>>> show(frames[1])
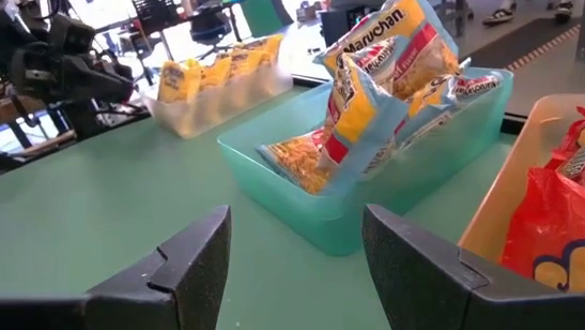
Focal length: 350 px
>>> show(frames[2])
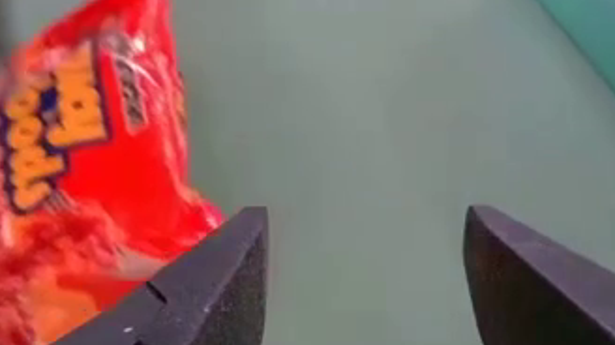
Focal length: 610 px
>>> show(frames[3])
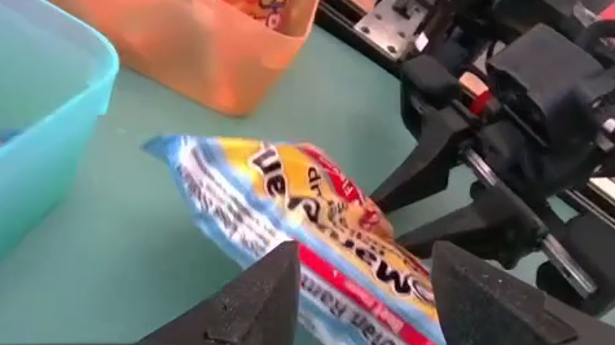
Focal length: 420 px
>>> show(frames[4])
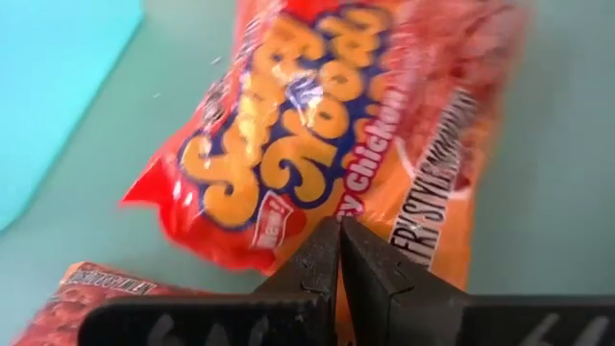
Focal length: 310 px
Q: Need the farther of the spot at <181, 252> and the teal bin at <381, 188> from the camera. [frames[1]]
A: the teal bin at <381, 188>
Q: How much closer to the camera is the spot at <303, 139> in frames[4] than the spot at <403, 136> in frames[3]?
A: 23.7 cm
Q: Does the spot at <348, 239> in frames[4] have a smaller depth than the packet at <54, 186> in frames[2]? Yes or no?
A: yes
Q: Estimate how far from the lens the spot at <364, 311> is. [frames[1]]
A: approx. 23.4 cm
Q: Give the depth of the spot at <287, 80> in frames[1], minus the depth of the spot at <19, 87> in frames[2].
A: 44.9 cm
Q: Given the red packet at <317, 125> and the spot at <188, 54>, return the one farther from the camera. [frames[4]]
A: the spot at <188, 54>
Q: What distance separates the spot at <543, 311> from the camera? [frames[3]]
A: approx. 6.5 cm
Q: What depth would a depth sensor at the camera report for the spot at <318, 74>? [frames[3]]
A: approx. 33.7 cm
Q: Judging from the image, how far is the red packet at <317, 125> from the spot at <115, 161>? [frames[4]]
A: approx. 11.8 cm
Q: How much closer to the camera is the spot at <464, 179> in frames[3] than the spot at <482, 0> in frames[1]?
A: 369.4 cm
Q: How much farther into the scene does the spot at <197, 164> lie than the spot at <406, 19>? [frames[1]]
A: approx. 11.0 cm
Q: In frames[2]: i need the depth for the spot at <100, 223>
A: approx. 20.1 cm
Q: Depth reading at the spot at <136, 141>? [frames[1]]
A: approx. 59.3 cm
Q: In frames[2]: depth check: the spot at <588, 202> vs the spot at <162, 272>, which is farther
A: the spot at <588, 202>
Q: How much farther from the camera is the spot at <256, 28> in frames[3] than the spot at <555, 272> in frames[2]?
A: 13.7 cm
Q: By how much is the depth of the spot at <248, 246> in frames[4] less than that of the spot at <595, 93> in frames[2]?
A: 15.1 cm
